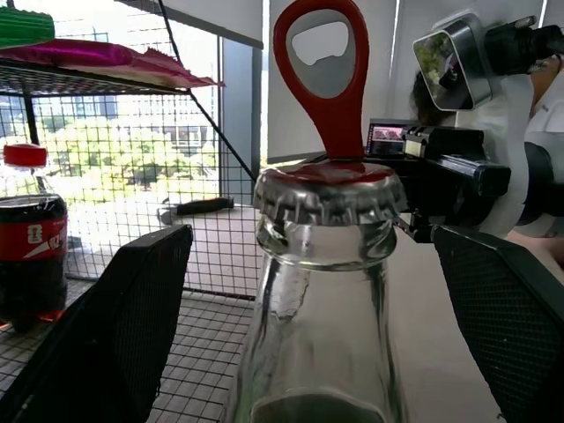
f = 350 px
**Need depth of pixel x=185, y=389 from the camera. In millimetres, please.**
Looks like 239 millimetres.

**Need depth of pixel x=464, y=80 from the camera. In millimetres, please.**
Looks like 152 millimetres.

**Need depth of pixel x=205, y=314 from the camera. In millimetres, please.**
Looks like 332 millimetres.

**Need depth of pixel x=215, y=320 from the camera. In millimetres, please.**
Looks like 322 millimetres.

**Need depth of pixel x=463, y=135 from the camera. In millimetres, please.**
Looks like 156 millimetres.

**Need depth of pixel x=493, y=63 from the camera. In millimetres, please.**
Looks like 148 millimetres.

